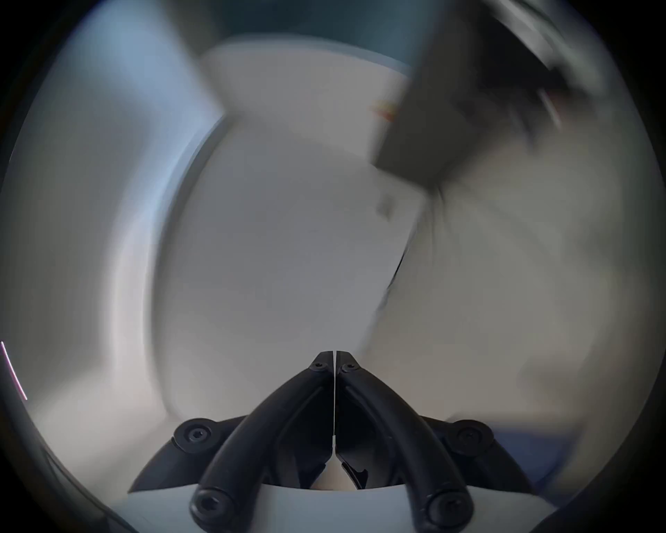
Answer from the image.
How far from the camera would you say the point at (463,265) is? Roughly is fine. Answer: Around 55 cm.
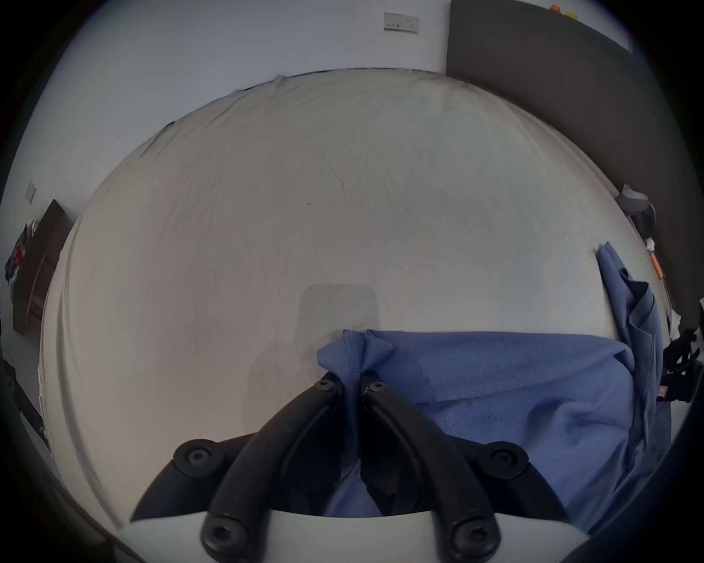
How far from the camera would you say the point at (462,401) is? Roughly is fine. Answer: Around 9 cm.
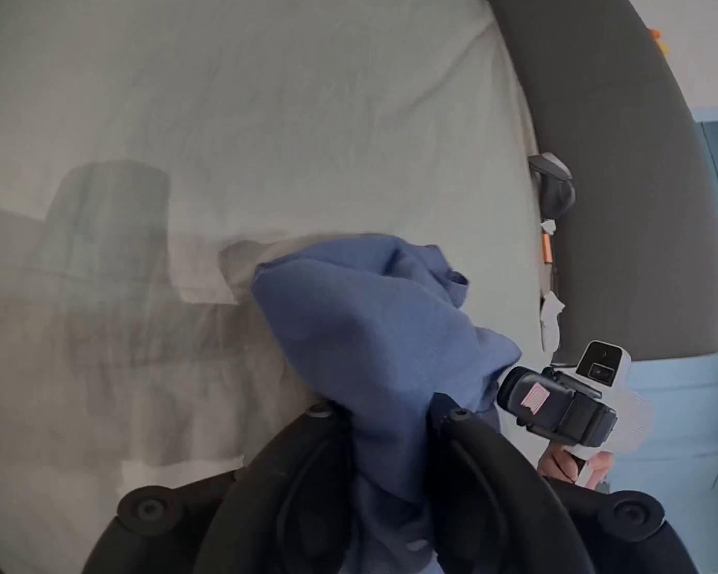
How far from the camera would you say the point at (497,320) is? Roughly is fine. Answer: Around 33 cm.
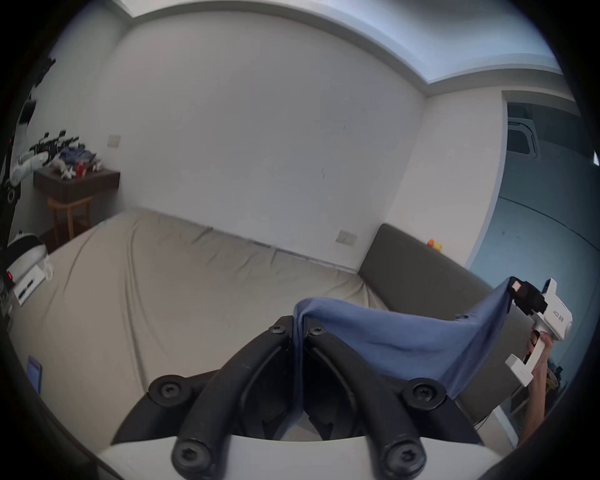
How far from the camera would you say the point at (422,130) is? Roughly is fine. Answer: Around 112 cm.
